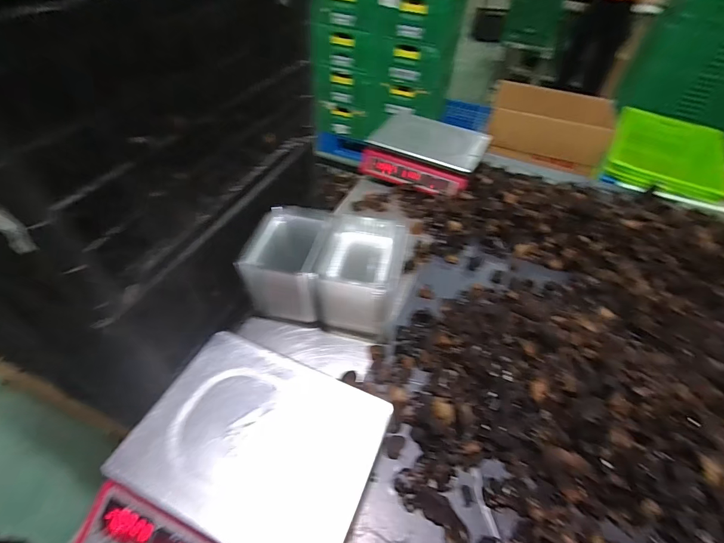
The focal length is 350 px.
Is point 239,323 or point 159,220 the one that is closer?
point 159,220

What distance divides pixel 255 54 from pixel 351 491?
589 millimetres

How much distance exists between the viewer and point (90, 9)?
0.999ft

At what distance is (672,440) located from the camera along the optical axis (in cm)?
51.0

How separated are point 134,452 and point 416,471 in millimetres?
379

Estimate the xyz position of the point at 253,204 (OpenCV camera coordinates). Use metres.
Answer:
(-0.191, -0.117, 0.622)

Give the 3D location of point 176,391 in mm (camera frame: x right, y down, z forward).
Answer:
(-252, 164, 482)

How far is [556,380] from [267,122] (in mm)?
626

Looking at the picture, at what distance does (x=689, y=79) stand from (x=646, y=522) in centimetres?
208.2

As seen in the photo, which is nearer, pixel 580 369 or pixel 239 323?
pixel 580 369

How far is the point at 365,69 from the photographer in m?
2.01

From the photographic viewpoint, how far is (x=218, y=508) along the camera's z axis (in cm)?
41.4

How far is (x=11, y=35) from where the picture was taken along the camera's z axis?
0.865 feet

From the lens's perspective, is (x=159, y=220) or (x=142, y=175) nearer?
(x=142, y=175)

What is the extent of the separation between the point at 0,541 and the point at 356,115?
7.350 ft

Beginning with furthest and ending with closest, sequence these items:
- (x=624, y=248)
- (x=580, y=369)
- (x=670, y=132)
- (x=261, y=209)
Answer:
(x=670, y=132) → (x=624, y=248) → (x=261, y=209) → (x=580, y=369)

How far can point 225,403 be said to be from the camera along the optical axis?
47.9 cm

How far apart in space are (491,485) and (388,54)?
205.2 centimetres

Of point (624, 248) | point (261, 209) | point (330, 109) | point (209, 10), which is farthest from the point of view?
point (330, 109)

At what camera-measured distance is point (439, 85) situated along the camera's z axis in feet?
6.67

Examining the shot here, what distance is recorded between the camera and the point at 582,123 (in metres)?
1.79

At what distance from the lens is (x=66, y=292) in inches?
14.99

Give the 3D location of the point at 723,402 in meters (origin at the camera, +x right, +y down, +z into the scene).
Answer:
(0.574, 0.208, 0.561)
